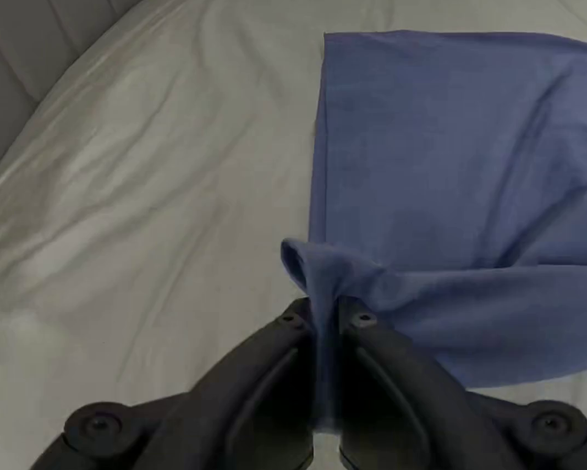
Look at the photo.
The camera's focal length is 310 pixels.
Point (516, 12) lies at roughly 11.9 inches from the camera.
Point (103, 120) lies at roughly 12.9 inches from the camera.
Point (160, 327) lies at roughly 8.0 inches from the camera.
Point (313, 197) lies at roughly 8.9 inches from the camera.
Point (529, 231) lies at roughly 6.6 inches from the camera.
Point (196, 205) lies at roughly 9.6 inches from the camera.
From the lens, point (379, 344) is about 3.2 inches away.
